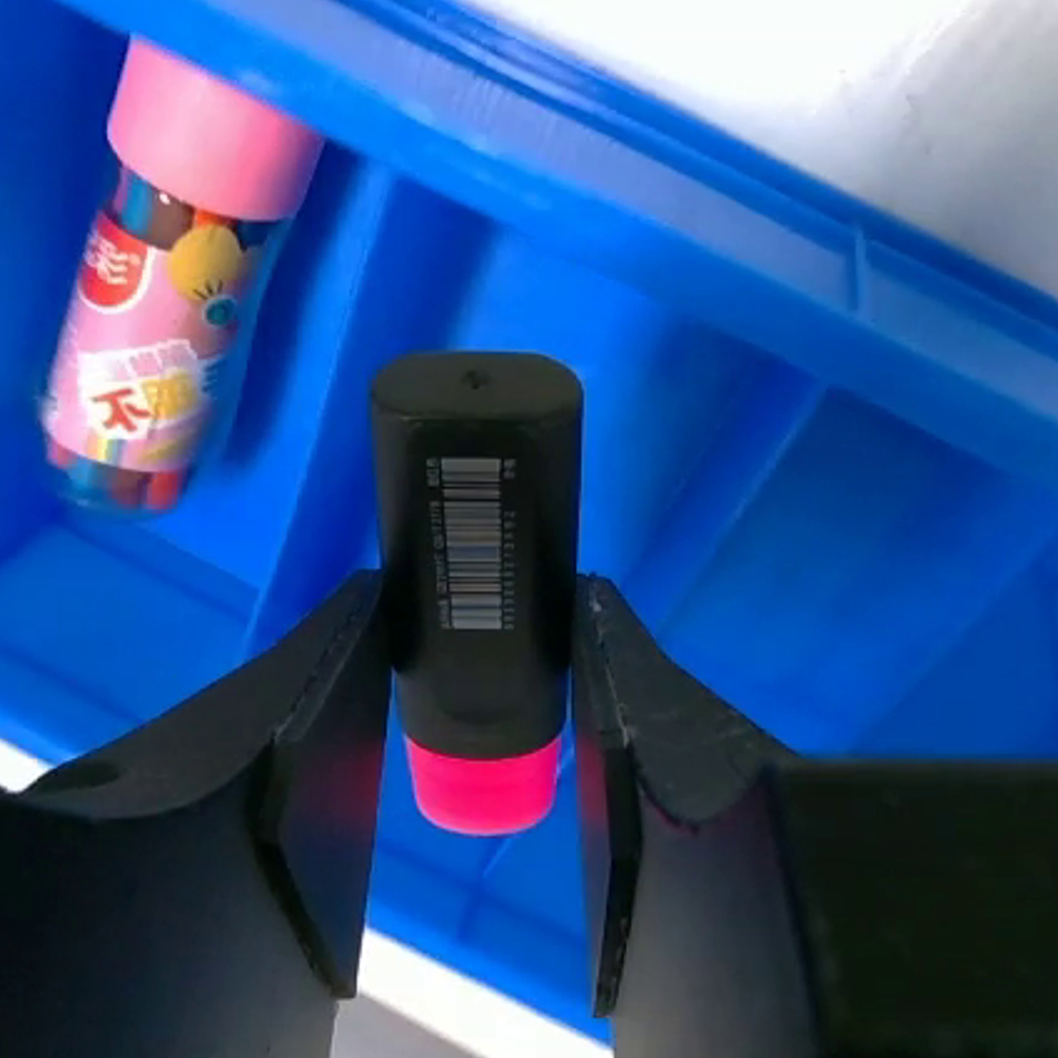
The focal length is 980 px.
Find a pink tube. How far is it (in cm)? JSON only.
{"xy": [150, 343], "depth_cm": 22.2}
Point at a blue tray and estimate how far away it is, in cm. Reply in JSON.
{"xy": [787, 318], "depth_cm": 13.9}
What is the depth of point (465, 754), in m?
0.15
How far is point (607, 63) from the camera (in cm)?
20.7
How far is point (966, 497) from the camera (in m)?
0.23
